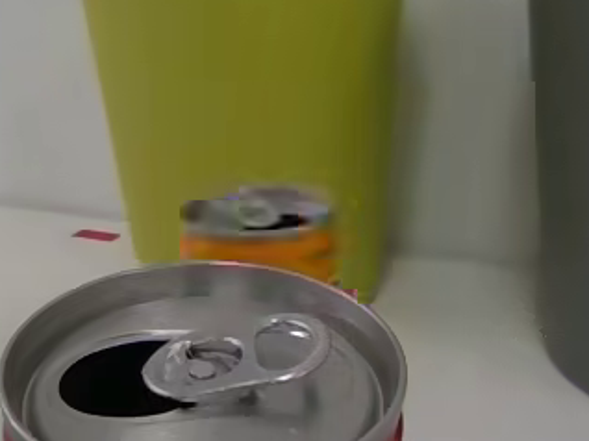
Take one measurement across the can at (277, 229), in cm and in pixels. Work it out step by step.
Physical size ≈ 5.1 cm
Opposite edges: (181, 213), (335, 239)
Apparent size = √((335 - 181)² + (239 - 213)²) = 156 px
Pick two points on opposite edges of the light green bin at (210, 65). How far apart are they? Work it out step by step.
Physical size ≈ 16.8 cm
Opposite edges: (102, 89), (392, 112)
Apparent size = √((392 - 102)² + (112 - 89)²) = 291 px
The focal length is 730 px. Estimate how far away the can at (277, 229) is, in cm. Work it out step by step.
Distance from the camera = focal length · physical size / apparent size = 730 · 5.1 / 156 = 23.9 cm
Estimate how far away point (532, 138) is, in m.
0.486
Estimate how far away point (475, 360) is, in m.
0.392
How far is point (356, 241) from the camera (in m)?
0.434
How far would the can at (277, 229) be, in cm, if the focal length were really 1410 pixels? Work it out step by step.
Distance from the camera = focal length · physical size / apparent size = 1410 · 5.1 / 156 = 46.1 cm
